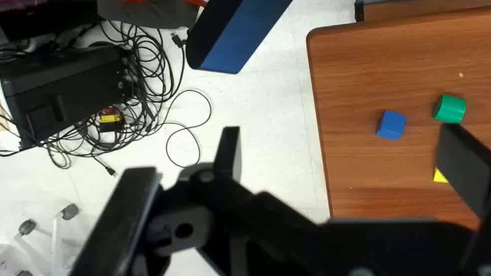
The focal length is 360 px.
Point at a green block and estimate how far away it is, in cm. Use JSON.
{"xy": [450, 108], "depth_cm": 47.8}
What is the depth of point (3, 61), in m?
1.254
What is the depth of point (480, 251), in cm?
7.5
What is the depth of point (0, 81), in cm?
113.2
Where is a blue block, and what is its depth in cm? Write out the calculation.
Pixel: (390, 130)
Edge pixels: (387, 138), (396, 113)
Size in pixels = √((396 - 387)² + (138 - 113)²) = 27 px
Actual size ≈ 3.8 cm
Distance from the camera = focal length × actual size / size in pixels = 360 × 3.8 / 27 = 50.7 cm
